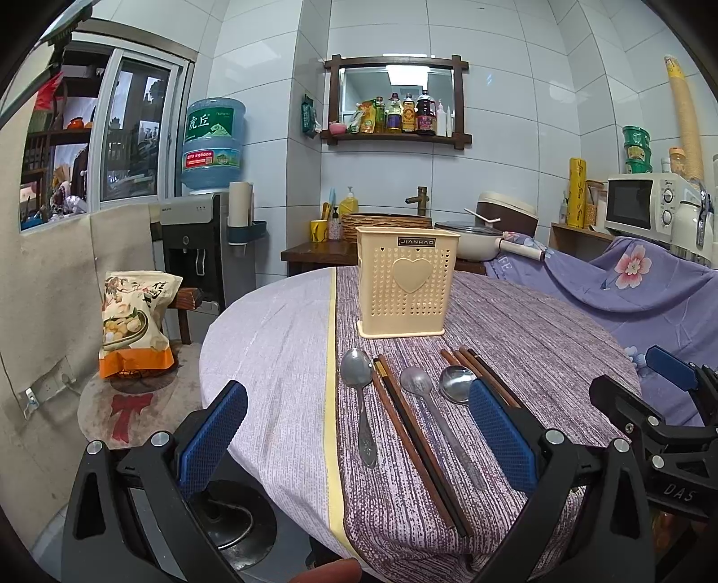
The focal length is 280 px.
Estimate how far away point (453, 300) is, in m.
0.561
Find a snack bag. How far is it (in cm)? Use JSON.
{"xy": [134, 323], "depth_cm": 40.3}
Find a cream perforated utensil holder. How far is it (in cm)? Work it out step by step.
Location: (406, 282)
Edges: (359, 282), (451, 282)
Apparent size = 451 − 359 = 92 px
Physical size ≈ 13.3 cm
Depth = focal length × physical size ÷ apparent size = 280 × 13.3 ÷ 92 = 40.5 cm
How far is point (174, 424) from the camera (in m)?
0.322
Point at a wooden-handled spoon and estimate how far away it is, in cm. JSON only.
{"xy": [454, 384], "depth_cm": 26.6}
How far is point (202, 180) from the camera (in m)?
0.873
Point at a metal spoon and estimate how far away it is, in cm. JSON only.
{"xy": [359, 395], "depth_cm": 27.7}
